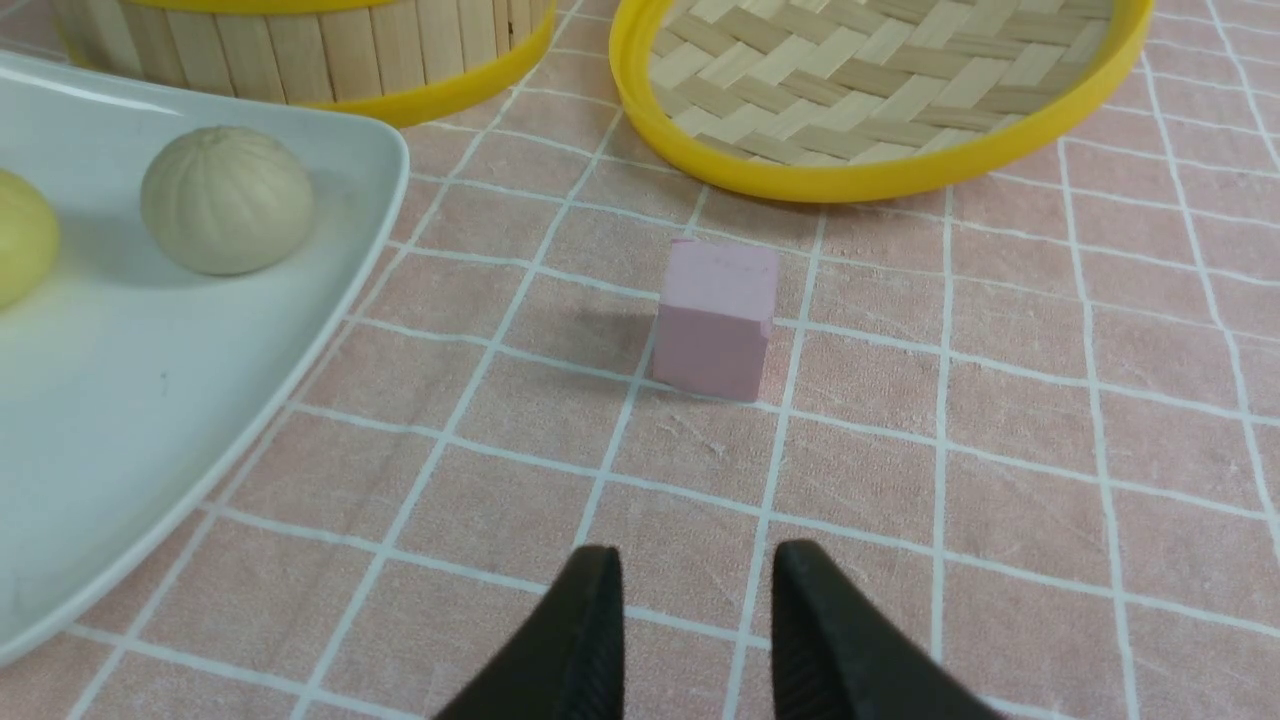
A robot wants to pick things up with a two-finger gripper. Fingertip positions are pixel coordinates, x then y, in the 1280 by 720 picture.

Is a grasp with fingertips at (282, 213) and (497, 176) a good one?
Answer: No

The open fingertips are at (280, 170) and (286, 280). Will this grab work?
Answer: Yes

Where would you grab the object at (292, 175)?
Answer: [[115, 208], [360, 251]]

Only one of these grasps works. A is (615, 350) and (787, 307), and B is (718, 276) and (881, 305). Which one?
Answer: A

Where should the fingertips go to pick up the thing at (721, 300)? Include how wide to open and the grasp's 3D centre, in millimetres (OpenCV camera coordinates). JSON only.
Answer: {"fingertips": [[626, 328], [799, 355]], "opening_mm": 56, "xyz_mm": [17, -11, 288]}

